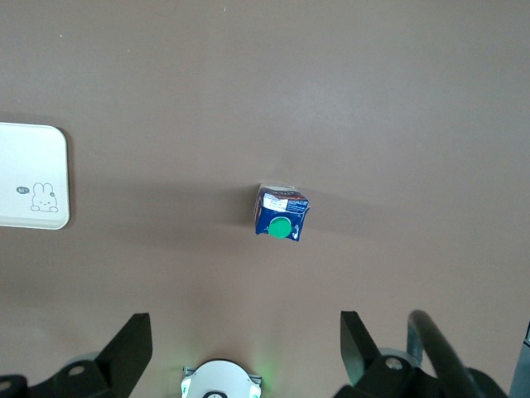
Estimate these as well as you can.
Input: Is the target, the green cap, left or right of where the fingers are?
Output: Right
